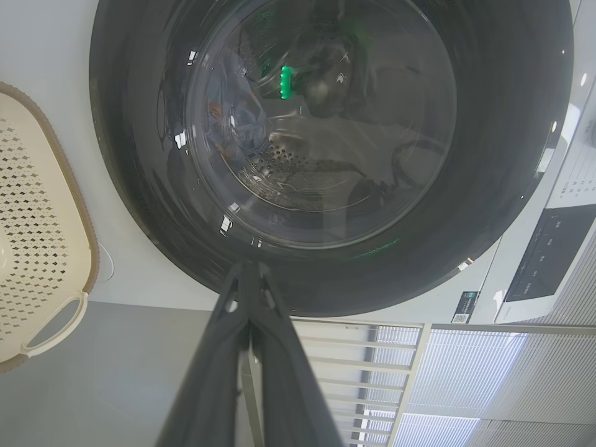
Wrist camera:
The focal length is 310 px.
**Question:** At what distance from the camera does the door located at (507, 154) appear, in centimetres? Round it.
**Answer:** 30

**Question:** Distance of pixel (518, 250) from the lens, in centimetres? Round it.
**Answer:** 40

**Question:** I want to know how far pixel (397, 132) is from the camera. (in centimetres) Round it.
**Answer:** 35

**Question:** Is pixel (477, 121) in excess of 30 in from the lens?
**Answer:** nope

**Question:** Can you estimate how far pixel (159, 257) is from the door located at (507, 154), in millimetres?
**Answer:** 446

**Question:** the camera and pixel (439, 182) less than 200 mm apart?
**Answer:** nope

